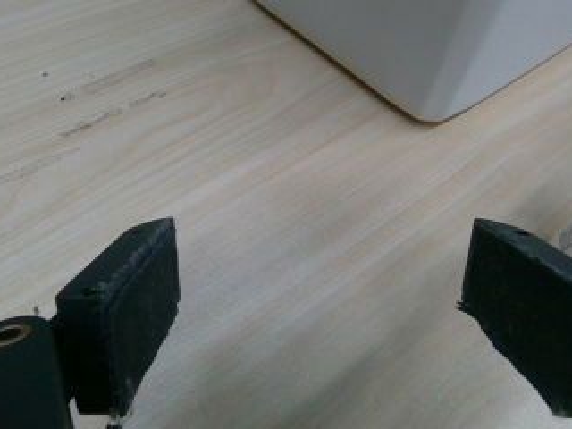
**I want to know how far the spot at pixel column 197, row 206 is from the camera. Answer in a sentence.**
It's about 154 mm away.

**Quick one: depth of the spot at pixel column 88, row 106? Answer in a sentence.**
It's about 184 mm away.

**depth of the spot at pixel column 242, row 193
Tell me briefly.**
Maybe 157 mm.

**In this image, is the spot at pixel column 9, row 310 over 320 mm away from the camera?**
No

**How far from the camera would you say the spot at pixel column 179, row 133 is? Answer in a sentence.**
It's 175 mm away.

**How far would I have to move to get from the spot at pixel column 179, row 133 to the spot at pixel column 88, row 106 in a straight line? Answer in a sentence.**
The distance is about 49 mm.

